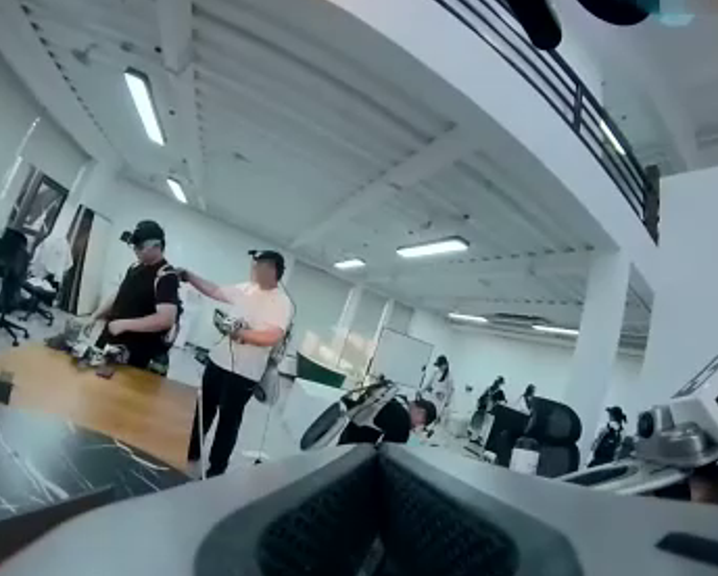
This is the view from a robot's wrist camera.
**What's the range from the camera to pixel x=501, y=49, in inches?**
71.7

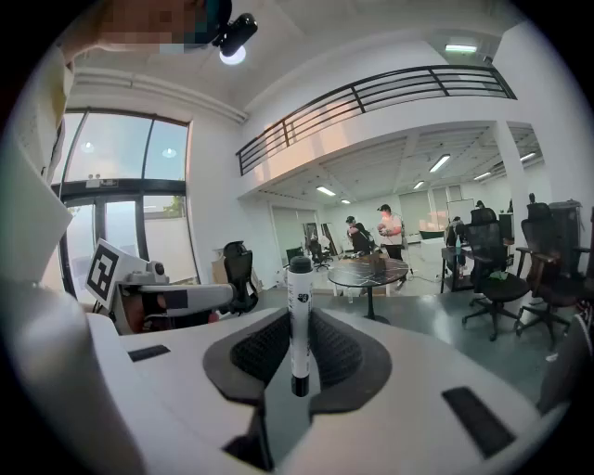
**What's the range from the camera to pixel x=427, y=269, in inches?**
117.4

